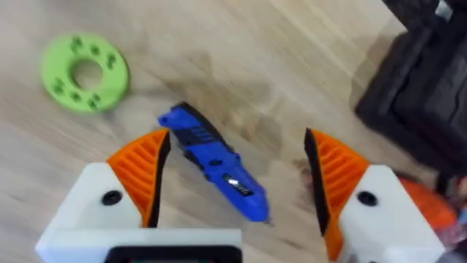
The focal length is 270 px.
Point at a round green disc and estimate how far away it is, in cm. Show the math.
Pixel: (76, 47)
Edges: (85, 33), (85, 112)
Apparent span = 112 − 33 = 79 px
Physical span ≈ 8.9 cm
Distance = focal length × physical span / apparent span = 270 × 8.9 / 79 = 30.4 cm
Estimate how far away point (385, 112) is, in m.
0.392
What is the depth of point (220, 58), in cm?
37.0
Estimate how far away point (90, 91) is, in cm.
31.1
